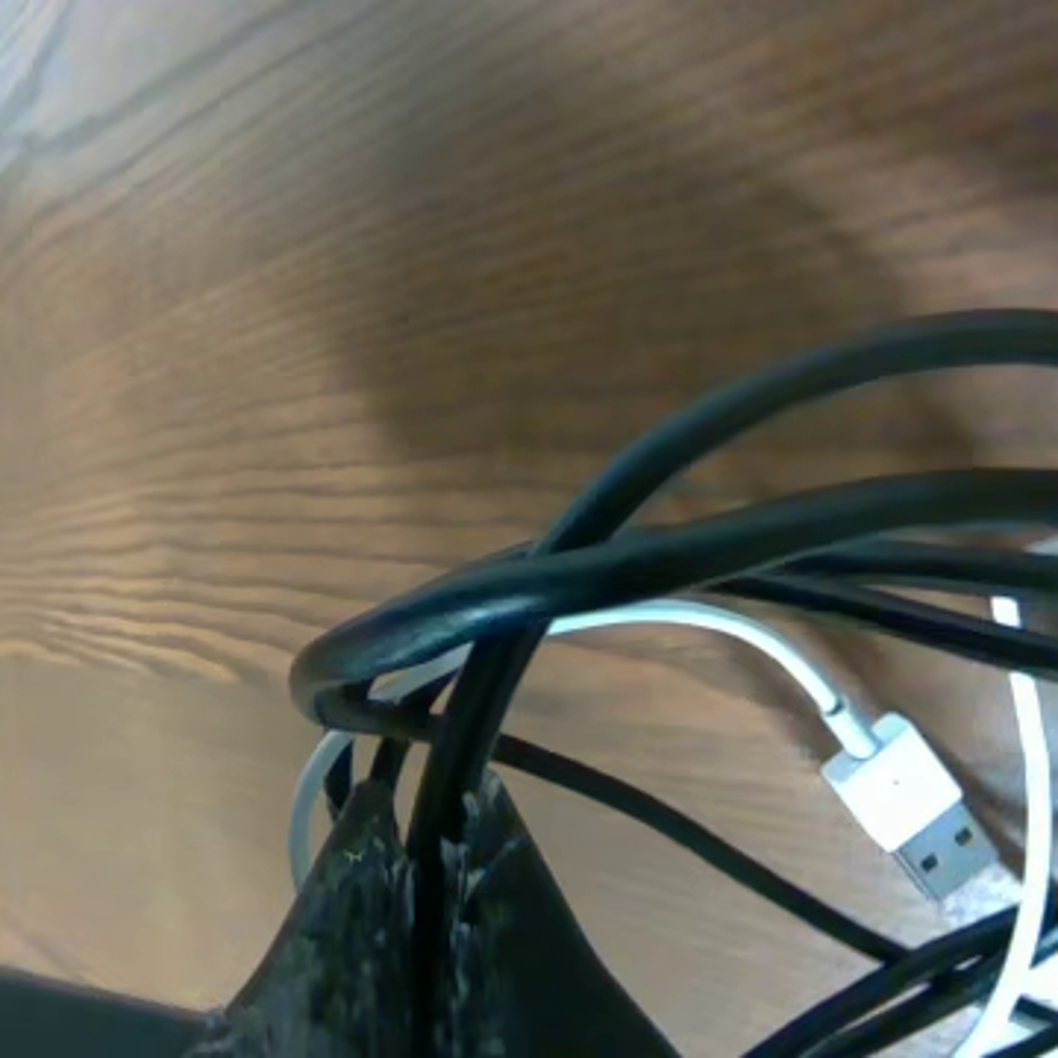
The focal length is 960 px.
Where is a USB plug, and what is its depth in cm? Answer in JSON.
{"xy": [900, 794], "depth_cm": 17.2}
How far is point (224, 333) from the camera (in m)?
0.33
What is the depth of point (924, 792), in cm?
17.0
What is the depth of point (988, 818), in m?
0.17
